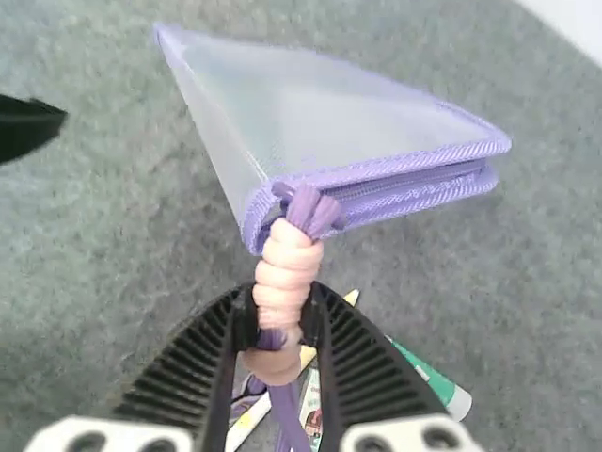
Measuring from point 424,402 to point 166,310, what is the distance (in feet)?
0.749

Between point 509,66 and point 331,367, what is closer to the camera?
point 331,367

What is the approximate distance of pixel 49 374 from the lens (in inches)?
10.36

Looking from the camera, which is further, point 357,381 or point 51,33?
point 51,33

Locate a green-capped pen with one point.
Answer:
(431, 380)

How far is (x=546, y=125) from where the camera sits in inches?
14.13

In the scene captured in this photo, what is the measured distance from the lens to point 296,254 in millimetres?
119

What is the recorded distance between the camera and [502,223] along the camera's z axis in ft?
1.074

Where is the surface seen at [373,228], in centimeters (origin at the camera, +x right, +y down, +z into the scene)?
(5.8, 0.5, 31.6)

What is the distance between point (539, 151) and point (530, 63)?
8.6cm

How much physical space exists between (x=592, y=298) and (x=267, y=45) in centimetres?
31.9

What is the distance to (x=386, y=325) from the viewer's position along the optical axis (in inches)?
11.58

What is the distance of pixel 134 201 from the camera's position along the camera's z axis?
0.308 meters

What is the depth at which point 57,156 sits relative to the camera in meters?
0.315

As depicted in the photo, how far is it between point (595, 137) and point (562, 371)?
19.7 centimetres

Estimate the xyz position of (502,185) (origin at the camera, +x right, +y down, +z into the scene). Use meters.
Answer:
(0.163, -0.028, 0.338)

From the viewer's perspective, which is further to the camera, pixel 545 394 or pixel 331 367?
pixel 545 394

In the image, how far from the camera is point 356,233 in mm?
313
